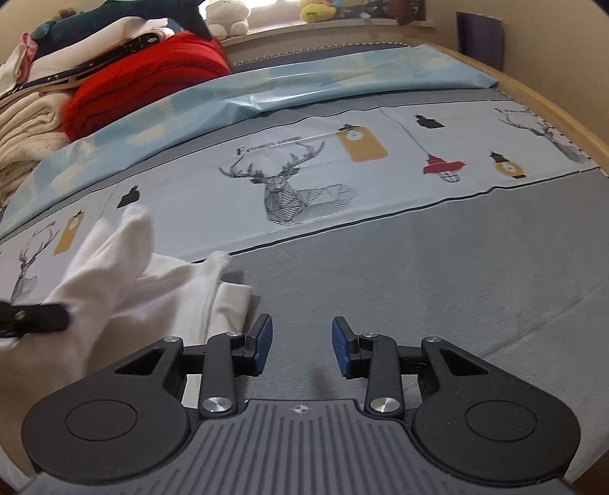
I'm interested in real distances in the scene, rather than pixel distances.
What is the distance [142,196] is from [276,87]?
1.496ft

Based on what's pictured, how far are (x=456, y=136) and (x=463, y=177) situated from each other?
13.9 centimetres

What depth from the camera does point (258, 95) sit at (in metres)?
0.632

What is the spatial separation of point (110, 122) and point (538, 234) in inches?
41.60

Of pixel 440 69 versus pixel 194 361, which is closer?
pixel 194 361

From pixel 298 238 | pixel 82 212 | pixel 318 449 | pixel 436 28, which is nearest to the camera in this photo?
pixel 318 449

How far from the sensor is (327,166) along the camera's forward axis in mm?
424

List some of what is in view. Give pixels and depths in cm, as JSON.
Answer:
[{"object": "printed deer strip", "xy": [289, 190], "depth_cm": 39.9}]

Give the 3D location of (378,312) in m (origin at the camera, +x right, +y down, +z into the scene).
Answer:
(0.071, 0.052, 0.259)

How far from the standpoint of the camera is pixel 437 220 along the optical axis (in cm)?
32.0

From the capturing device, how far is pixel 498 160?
382 mm

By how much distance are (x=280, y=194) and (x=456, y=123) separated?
396mm

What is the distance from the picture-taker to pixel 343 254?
1.017 ft

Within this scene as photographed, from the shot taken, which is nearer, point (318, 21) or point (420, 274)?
point (420, 274)

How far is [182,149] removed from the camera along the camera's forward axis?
57.0 centimetres

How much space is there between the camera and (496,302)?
0.237 m

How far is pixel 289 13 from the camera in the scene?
1038 mm

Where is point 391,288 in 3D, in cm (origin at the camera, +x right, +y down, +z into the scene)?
(8.8, 3.2, 27.2)
